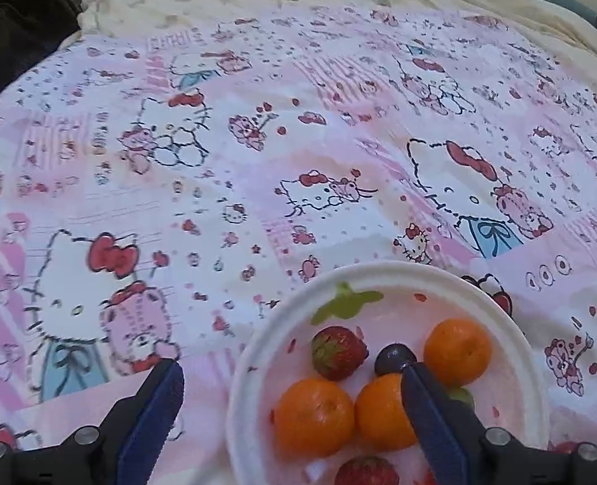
### Quick one: depth of the orange at pixel column 385, row 411?
Approx. 155 millimeters.

### Quick one: depth of the pink cartoon-print sheet at pixel column 232, row 166?
Approx. 292 millimeters.

### please estimate depth for the point at column 473, row 134
Approx. 332 millimeters.

### Depth of the point at column 437, row 315 from the viewer?
Approx. 219 millimeters.

### Range to the point at column 31, row 260?
Approx. 206 millimeters.

### Measure the straight-line distance from the point at column 272, row 301 to the orange at pixel column 385, row 411.
Approx. 95 millimeters.

